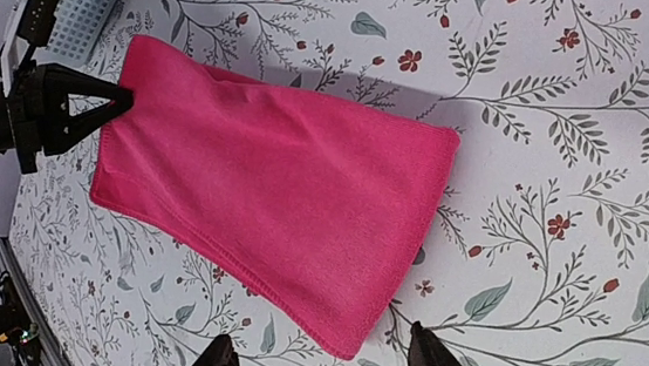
Operator: If the end effector travels 20 centimetres straight along where it's pointed, does it stop short of the hot pink towel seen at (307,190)?
Robot: no
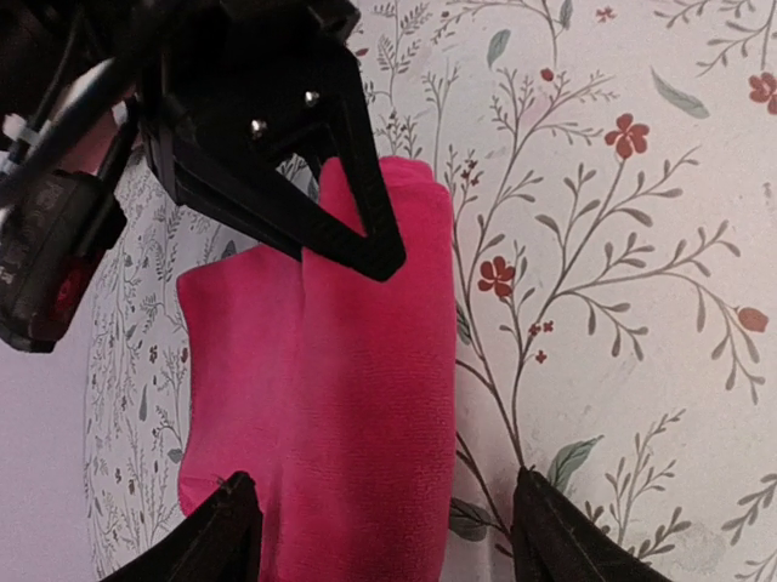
Operator: If the end effector travels 6 centimetres straight along where it's pointed, does it stop short of the pink towel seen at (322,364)?
Robot: no
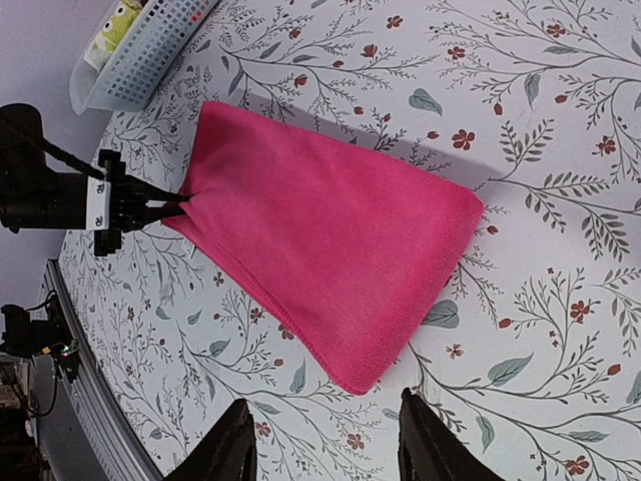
Operator: If the end effector travels 7 centimetres straight along where it's pointed, does it stop short of the hot pink towel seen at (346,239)?
Robot: yes
